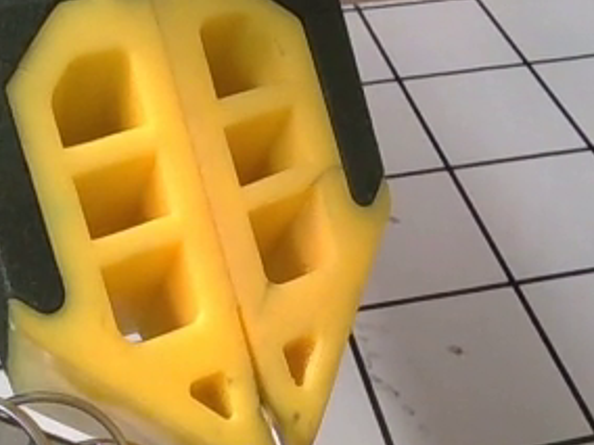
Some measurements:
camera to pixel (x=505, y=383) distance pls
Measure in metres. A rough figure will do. 0.42 m
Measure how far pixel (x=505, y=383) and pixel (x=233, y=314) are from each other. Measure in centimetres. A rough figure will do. 35 cm
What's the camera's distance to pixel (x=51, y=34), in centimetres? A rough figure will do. 9 cm
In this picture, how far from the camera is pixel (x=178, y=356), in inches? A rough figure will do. 4 in
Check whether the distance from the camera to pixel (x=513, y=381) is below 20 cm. no
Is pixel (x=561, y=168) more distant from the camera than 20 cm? yes
